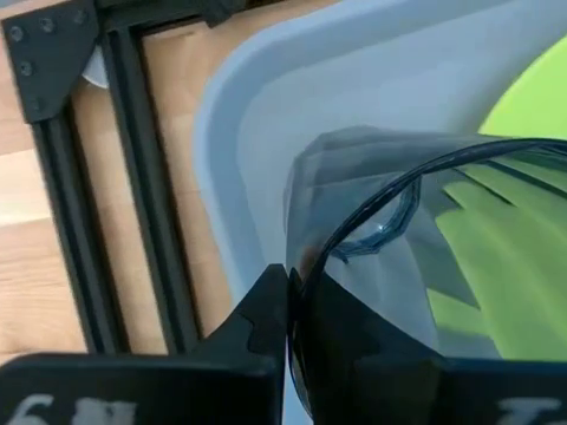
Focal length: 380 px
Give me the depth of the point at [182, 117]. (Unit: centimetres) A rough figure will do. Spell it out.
twenty-four centimetres
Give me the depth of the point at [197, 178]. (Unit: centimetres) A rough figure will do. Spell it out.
twenty-three centimetres
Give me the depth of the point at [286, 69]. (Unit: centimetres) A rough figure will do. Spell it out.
twenty-three centimetres
